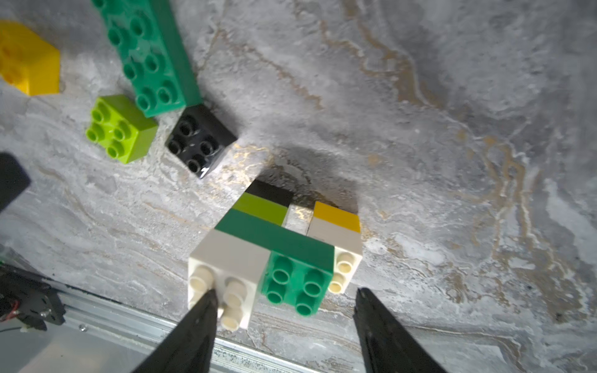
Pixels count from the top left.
Relative to the camera, the partly joined giraffe at x=275, y=238 sits at a depth of 10.9 centimeters.
Given the surface at x=492, y=297 and the surface at x=116, y=324, the farther one from the lens is the surface at x=116, y=324.
Of the two, the surface at x=154, y=49 and the surface at x=499, y=257, the one nearest the camera is the surface at x=154, y=49.
The distance of the surface at x=148, y=34 from the partly joined giraffe at x=275, y=238 is about 12.2 centimeters.
Looking through the camera, the surface at x=148, y=34 is about 11.1 centimeters away.
The Euclidean distance from the surface at x=499, y=257 to the surface at x=116, y=324 measures 43.1 centimeters.
